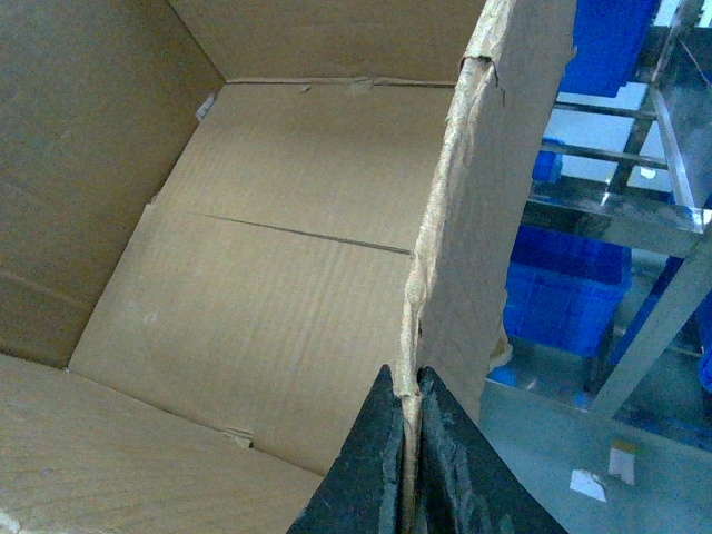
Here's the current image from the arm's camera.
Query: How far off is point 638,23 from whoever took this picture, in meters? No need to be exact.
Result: I'd say 0.73 m.
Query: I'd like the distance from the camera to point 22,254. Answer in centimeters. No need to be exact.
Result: Approximately 30 cm.
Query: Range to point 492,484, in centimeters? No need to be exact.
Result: Depth: 7 cm.
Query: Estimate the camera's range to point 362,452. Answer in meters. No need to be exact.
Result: It's about 0.07 m away.
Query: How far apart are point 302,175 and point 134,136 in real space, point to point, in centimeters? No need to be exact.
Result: Approximately 14 cm.
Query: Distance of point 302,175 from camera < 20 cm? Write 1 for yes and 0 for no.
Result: 0
